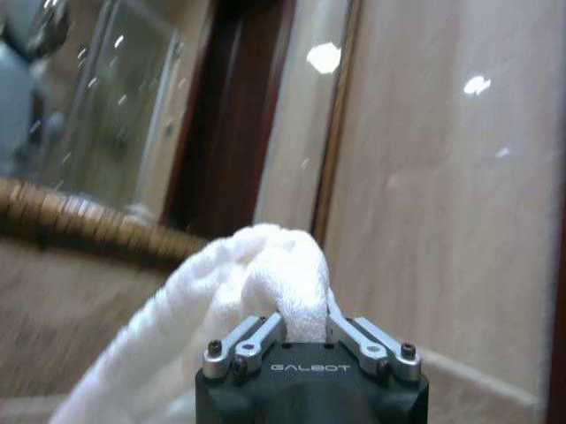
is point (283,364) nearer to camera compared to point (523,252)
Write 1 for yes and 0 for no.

1

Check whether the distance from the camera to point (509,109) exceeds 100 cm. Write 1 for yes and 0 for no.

0

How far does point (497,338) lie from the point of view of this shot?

44.9 cm

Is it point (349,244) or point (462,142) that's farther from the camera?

point (349,244)

